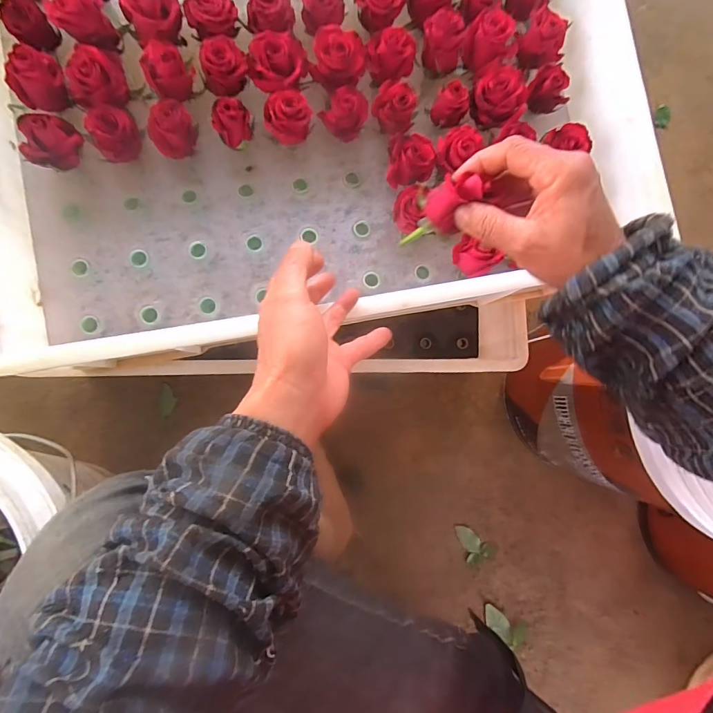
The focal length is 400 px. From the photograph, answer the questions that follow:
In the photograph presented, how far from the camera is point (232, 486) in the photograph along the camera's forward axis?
0.179m

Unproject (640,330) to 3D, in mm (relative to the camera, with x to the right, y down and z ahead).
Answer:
(174, -16, 245)

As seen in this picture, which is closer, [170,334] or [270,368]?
[270,368]

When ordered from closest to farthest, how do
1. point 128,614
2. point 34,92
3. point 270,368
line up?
1. point 128,614
2. point 270,368
3. point 34,92

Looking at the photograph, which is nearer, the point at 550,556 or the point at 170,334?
the point at 170,334

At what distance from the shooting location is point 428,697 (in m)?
0.296

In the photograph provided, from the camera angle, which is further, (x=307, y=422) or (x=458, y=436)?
(x=458, y=436)

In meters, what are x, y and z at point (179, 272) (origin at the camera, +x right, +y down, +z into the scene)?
(-0.178, -0.084, 0.402)

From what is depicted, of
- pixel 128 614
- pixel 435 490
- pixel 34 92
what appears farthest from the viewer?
pixel 435 490

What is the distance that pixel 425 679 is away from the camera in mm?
302

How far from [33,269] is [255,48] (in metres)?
0.302

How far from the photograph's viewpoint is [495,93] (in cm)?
40.9

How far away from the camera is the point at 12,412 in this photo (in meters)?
0.604

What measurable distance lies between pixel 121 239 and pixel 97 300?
0.066 m

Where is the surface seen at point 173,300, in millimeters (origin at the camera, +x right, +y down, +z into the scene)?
(-184, -56, 400)

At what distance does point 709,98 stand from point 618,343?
0.972 m

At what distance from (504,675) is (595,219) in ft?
1.237

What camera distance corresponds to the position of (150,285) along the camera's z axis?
40.0 cm

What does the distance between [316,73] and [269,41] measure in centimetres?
5.3

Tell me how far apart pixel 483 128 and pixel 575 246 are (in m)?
0.278

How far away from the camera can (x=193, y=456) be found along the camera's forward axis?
0.190 metres

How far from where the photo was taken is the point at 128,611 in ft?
0.530

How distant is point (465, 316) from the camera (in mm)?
617
